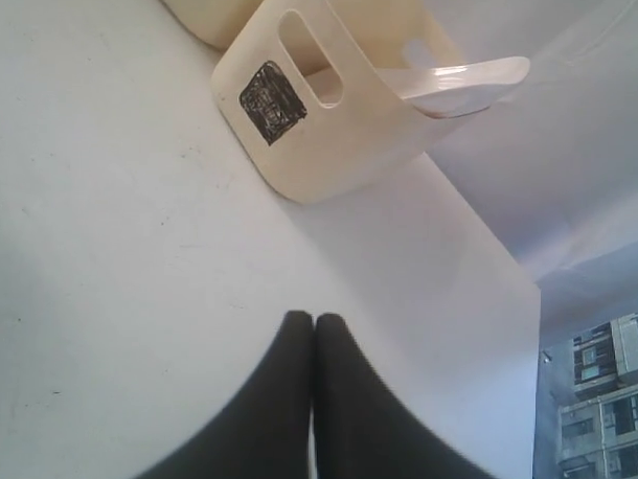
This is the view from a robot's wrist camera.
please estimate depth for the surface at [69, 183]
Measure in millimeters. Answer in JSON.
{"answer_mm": 312}

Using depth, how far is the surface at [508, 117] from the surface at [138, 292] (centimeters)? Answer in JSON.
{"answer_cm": 61.1}

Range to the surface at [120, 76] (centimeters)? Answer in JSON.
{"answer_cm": 39.8}

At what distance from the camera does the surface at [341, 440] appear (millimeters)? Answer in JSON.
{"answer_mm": 74}

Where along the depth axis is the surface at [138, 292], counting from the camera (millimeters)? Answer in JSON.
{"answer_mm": 302}

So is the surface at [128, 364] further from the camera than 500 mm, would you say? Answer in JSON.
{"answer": false}

